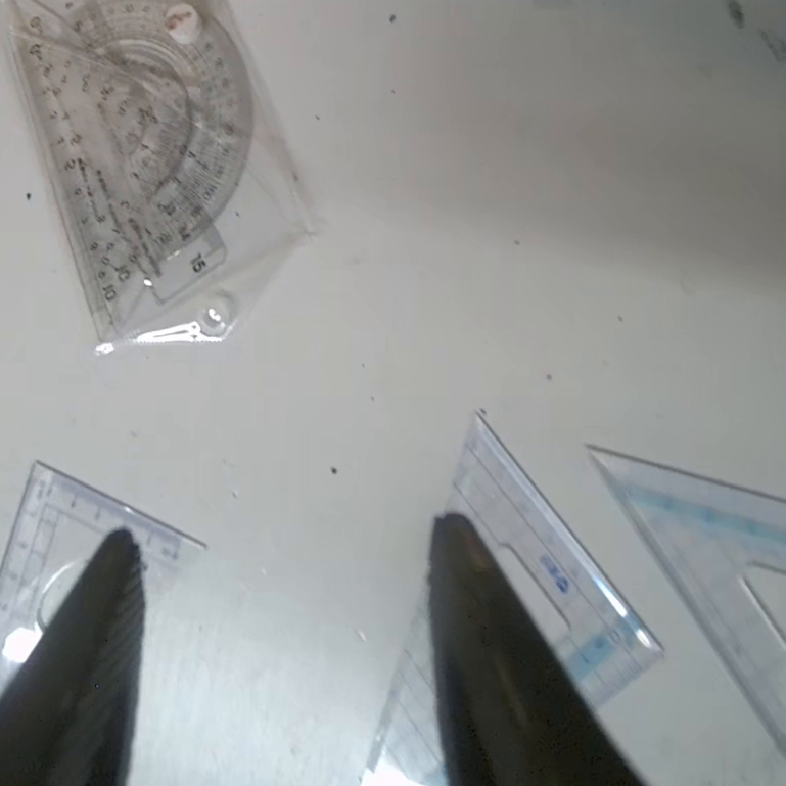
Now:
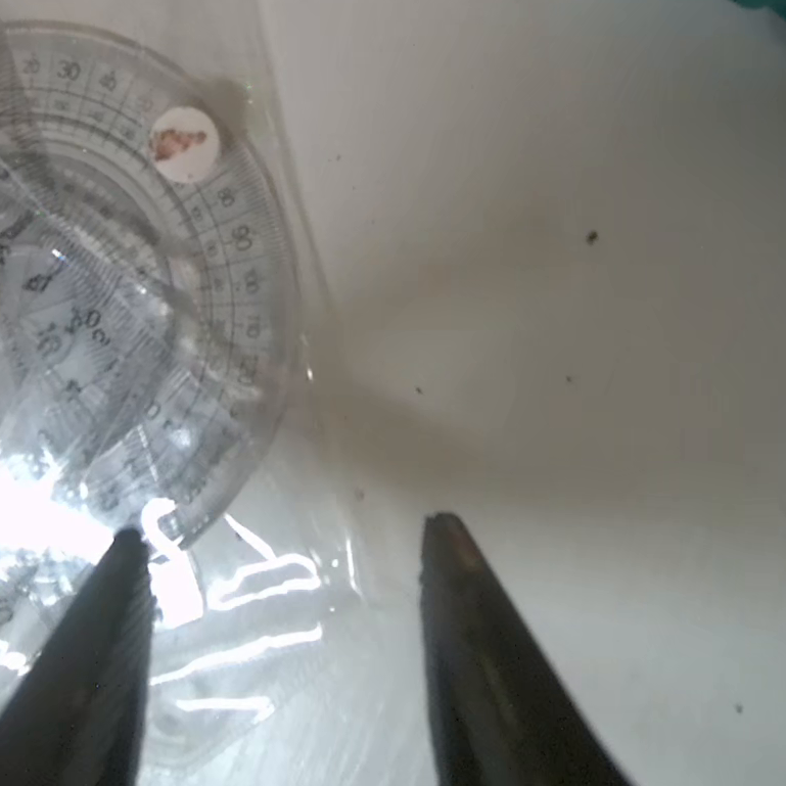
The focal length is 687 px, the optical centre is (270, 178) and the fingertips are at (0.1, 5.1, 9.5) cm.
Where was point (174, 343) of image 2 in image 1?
[192, 125]
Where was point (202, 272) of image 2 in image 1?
[201, 86]
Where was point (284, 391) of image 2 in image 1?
[248, 134]
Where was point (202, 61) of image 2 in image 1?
out of view
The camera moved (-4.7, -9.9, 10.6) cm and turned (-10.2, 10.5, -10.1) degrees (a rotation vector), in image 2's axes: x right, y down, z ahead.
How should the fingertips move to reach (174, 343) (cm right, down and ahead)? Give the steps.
In image 1: (192, 125)
Lens distortion: small
Without the rotation = (192, 125) rotated by (10.2, -10.5, 10.1) degrees = (79, -31)
Disparity in y = -31 − 343 = -374 px
Pixels from centre = -31 − 178 = -209 px
Depth = (focal length × move down − pixels from centre × move ahead) ÷ disparity = (687 × (-9.9) − (-209) × 10.6) ÷ (-374) = (-6801.3 − (-2215.4)) ÷ (-374) = -4585.9 ÷ (-374) = 12.3 cm
Right of the camera ≈ -1.7 cm
Down from the camera ≈ 2.7 cm
Offset = (right, down, depth) − fingertips = (-1.7, 2.7, 12.3) − (0.1, 5.1, 9.5) = (-1.8, -2.4, 2.8) cm
Between the fingers? no
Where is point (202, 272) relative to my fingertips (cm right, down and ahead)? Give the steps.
In image 1: (201, 86)
Lens distortion: small
Without the rotation = (201, 86) rotated by (10.2, -10.5, 10.1) degrees = (95, -72)
Disparity in y = -72 − 272 = -344 px
Pixels from centre = -72 − 178 = -250 px
Depth = (focal length × move down − pixels from centre × move ahead) ÷ disparity = (687 × (-9.9) − (-250) × 10.6) ÷ (-344) = (-6801.3 − (-2650)) ÷ (-344) = -4151.3 ÷ (-344) = 12.1 cm
Right of the camera ≈ -1.2 cm
Down from the camera ≈ 1.5 cm
Offset = (right, down, depth) − fingertips = (-1.2, 1.5, 12.1) − (0.1, 5.1, 9.5) = (-1.3, -3.6, 2.6) cm
Between the fingers? no
